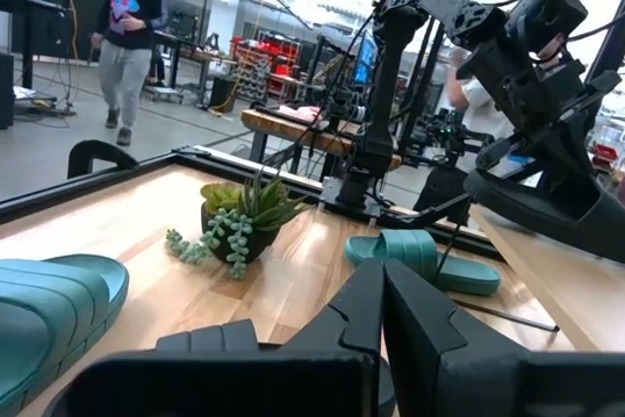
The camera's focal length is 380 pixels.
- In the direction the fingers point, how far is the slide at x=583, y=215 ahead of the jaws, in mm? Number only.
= 308
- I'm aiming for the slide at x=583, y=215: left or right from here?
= right
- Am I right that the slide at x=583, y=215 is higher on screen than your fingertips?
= yes
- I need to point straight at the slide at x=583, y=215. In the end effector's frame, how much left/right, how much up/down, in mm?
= right 255, down 95
